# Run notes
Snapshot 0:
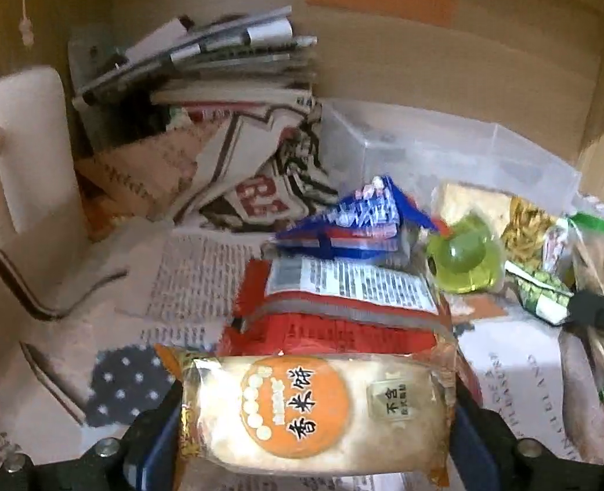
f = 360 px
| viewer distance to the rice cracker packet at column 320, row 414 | 82 millimetres |
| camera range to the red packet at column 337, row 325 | 140 millimetres |
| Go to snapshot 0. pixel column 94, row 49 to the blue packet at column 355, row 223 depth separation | 123 millimetres |
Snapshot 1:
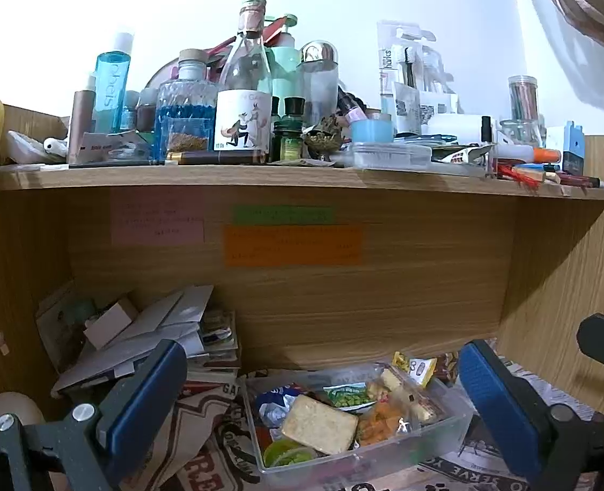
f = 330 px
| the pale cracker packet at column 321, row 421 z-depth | 322 millimetres |
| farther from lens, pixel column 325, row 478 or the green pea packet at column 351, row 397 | the green pea packet at column 351, row 397 |
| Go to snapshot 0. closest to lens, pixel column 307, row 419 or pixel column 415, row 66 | pixel column 307, row 419 |
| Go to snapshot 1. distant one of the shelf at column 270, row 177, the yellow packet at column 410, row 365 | the yellow packet |
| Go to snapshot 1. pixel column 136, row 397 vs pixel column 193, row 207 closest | pixel column 136, row 397 |
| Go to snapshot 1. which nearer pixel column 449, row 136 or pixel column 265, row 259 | pixel column 449, row 136 |
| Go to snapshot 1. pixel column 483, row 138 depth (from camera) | 281 millimetres |
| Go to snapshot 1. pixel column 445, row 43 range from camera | 460 millimetres |
